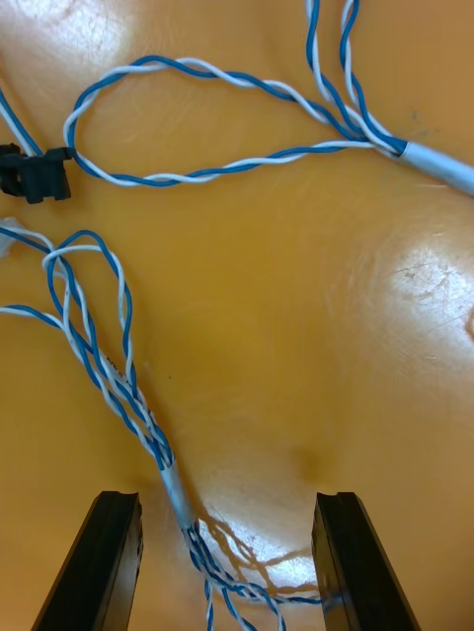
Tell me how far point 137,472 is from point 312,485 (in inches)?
1.95

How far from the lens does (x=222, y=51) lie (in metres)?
0.080

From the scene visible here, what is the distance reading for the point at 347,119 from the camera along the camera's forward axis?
0.256ft

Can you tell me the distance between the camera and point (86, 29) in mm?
78

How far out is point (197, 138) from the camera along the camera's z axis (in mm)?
84

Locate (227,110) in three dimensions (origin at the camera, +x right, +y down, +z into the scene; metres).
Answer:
(0.000, -0.043, 0.082)

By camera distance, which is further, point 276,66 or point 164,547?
point 164,547

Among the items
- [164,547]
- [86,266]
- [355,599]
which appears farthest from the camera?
[164,547]

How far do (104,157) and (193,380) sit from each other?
0.057 m

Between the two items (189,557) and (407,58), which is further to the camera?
(189,557)

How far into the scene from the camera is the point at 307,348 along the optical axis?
9.8 cm

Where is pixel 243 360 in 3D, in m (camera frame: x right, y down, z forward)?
(0.004, 0.012, 0.099)

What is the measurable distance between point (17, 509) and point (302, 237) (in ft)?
0.366

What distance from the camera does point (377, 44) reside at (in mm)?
79

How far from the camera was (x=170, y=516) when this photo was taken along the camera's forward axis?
114 millimetres

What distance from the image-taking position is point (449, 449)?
0.107 m

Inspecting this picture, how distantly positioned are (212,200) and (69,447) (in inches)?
3.01

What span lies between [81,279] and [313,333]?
0.058m

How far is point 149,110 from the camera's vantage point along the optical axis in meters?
0.082

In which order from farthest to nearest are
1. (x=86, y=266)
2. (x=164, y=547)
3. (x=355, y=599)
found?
1. (x=164, y=547)
2. (x=86, y=266)
3. (x=355, y=599)

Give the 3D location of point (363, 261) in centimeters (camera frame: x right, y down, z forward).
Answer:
(3.2, -1.3, 9.2)

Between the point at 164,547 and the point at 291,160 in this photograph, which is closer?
the point at 291,160

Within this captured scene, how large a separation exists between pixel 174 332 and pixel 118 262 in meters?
0.022
